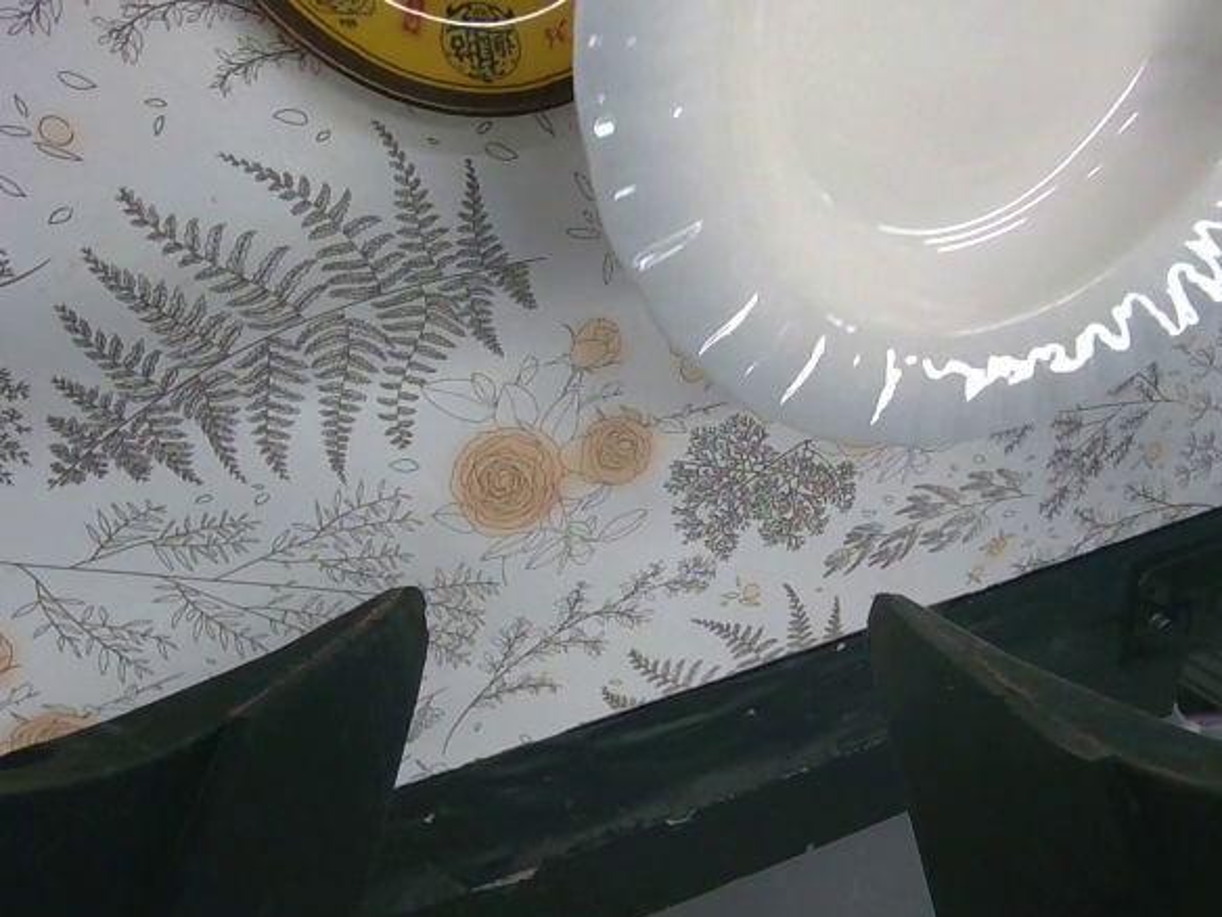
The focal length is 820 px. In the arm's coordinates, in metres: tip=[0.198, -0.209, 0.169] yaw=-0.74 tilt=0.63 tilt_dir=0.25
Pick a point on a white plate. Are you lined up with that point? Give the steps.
White plate: at (917, 220)
Going straight down, the gripper lands at: (486, 418)
Offset right in the picture ≈ 0.079 m
Offset up in the picture ≈ 0.065 m
Picture right, in the arm's axes = (cos(yaw), sin(yaw)) = (cos(-0.74), sin(-0.74)) = (0.738, -0.674)
Picture up, in the arm's axes = (-sin(yaw), cos(yaw)) = (0.674, 0.738)
Move = offset right × picture right + offset up × picture up = 0.079 × (0.738, -0.674) + 0.065 × (0.674, 0.738) = (0.102, -0.005) m
Target = tip + move = (0.198, -0.209) + (0.102, -0.005) = (0.300, -0.214) m
Distance to move = √(0.102² + (-0.005)²) = 0.102 m
Lined up (within 0.02 m)? 0.102 ≥ 0.02, so no
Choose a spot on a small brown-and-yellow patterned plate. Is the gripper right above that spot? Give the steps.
Small brown-and-yellow patterned plate: at (467, 57)
Going straight down, the gripper lands at: (486, 418)
Offset right in the picture ≈ 0.000 m
Offset up in the picture ≈ 0.108 m
Picture right, in the arm's axes = (cos(yaw), sin(yaw)) = (cos(-0.74), sin(-0.74)) = (0.738, -0.674)
Picture up, in the arm's axes = (-sin(yaw), cos(yaw)) = (0.674, 0.738)
Move = offset right × picture right + offset up × picture up = 0.000 × (0.738, -0.674) + 0.108 × (0.674, 0.738) = (0.073, 0.080) m
Target = tip + move = (0.198, -0.209) + (0.073, 0.080) = (0.271, -0.129) m
Distance to move = √(0.073² + 0.080²) = 0.108 m
Lined up (within 0.02 m)? 0.108 ≥ 0.02, so no
